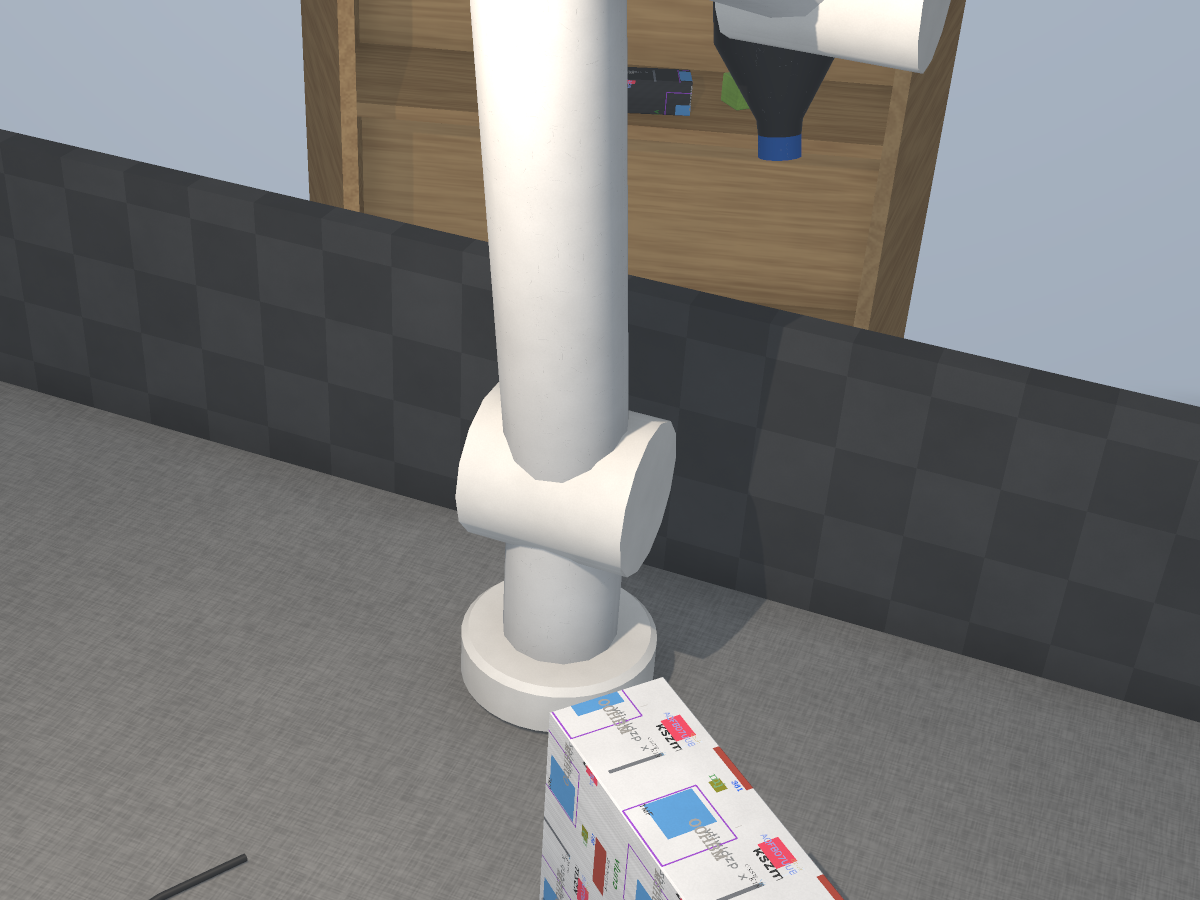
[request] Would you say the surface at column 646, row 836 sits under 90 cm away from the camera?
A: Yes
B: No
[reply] A
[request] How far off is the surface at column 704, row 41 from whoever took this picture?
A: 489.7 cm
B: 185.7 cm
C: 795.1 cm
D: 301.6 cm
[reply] B
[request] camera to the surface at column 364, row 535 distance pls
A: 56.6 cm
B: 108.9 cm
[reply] B
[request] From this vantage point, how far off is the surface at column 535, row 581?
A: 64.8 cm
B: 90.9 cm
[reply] B
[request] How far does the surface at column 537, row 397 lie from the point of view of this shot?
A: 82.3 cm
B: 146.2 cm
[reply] A
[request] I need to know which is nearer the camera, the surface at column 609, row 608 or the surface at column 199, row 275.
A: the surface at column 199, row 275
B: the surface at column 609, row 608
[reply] B
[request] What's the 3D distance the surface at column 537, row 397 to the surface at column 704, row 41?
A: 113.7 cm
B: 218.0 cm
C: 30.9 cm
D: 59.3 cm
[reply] A
